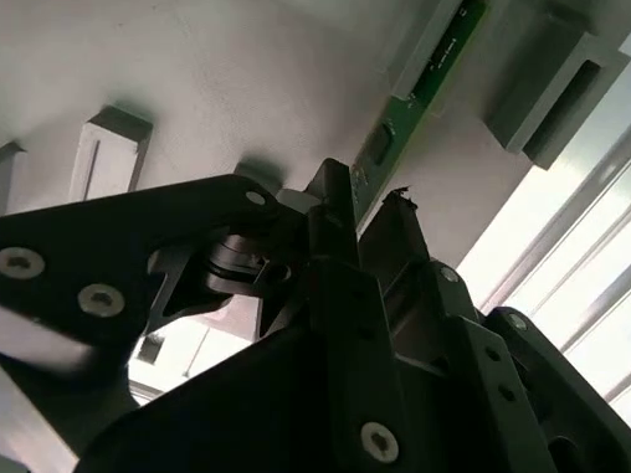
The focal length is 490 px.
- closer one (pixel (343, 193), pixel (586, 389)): Pixel (586, 389)
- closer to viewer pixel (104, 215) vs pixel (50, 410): Pixel (50, 410)
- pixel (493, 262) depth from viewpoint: 192 mm
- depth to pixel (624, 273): 191 mm
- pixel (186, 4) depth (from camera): 141 mm
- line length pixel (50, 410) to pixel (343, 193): 86 mm
